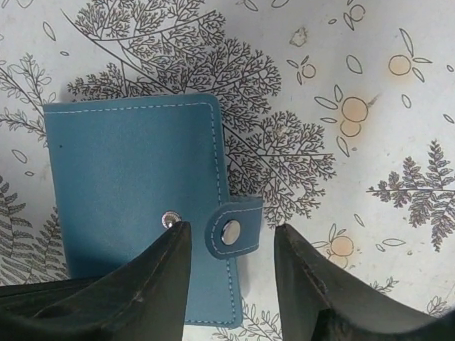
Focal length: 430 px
Q1. Going 68 millimeters along the direction the fingers point: short of the card holder at pixel (134, 147) still?
A1. no

Q2. Camera view: the card holder at pixel (134, 147) left or right of the gripper? Tell me briefly.
A2. left

